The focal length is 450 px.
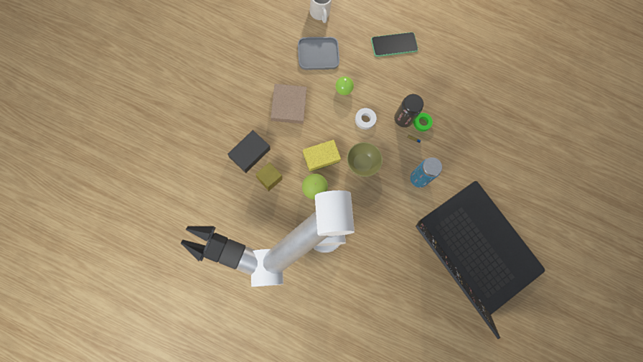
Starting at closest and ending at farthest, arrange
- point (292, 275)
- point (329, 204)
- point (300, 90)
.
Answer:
point (329, 204) → point (292, 275) → point (300, 90)

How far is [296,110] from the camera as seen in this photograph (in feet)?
4.73

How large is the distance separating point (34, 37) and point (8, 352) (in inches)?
38.20

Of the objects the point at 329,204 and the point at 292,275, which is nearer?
the point at 329,204

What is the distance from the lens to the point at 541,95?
1.55 meters

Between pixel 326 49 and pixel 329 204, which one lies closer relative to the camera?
pixel 329 204

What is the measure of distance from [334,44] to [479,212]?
73.6 cm

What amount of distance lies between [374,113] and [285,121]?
28.8 cm

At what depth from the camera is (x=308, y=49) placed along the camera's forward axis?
1.53 meters

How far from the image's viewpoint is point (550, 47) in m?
1.60

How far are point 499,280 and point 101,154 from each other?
1.28 metres

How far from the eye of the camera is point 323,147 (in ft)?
4.62

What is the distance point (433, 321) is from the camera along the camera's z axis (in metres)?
1.34

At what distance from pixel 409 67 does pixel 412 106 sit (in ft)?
0.79

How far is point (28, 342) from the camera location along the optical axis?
1.25 metres

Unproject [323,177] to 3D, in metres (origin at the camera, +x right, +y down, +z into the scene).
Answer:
(0.005, -0.010, 1.365)

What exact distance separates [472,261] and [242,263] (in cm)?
71.1

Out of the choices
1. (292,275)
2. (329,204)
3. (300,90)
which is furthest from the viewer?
(300,90)

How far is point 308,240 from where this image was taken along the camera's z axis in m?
1.02

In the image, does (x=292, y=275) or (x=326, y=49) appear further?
(x=326, y=49)

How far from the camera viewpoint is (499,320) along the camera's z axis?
135.5 cm

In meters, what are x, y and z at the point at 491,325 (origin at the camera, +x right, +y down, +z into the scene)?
(0.439, 0.370, 1.159)

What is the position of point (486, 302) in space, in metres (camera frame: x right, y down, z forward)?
(0.495, 0.364, 1.354)
